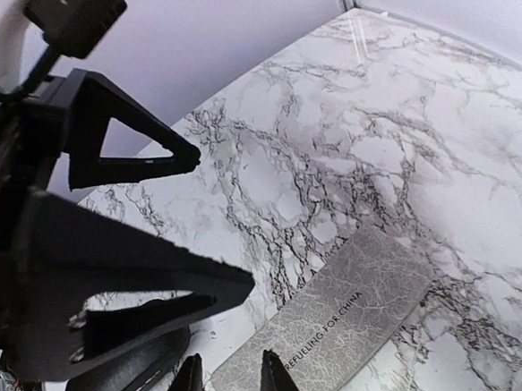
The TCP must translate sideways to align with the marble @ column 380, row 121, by 16.0 cm to the right.
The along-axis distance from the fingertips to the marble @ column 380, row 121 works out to 24.0 cm.
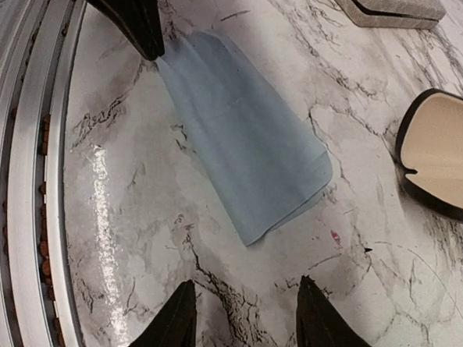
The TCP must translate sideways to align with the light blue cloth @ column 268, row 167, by 1.3 cm to the right.
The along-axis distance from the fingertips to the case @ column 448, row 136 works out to 8.3 cm.
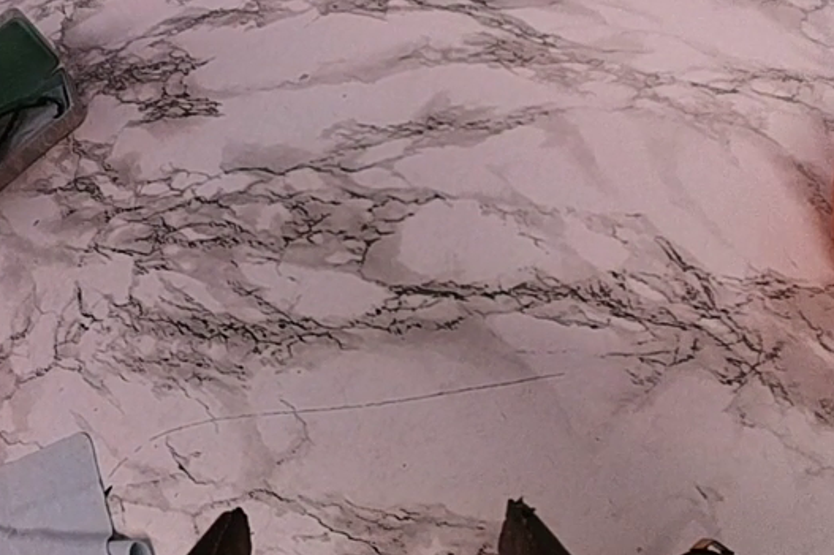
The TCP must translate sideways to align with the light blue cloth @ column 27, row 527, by 17.9 cm to the left.
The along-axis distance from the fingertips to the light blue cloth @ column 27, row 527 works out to 8.0 cm.
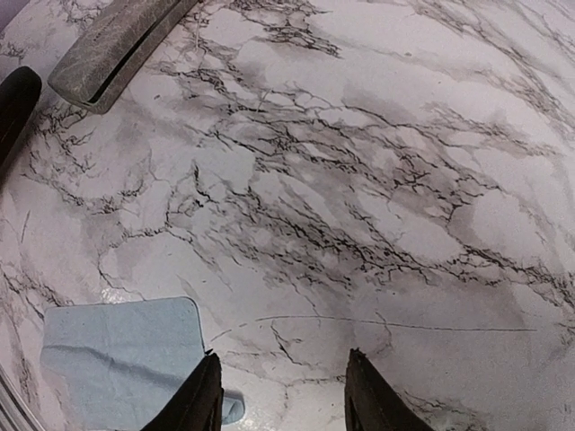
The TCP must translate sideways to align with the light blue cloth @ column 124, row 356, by 10.2 cm to the left.
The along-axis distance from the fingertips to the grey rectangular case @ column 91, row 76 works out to 15.3 cm.
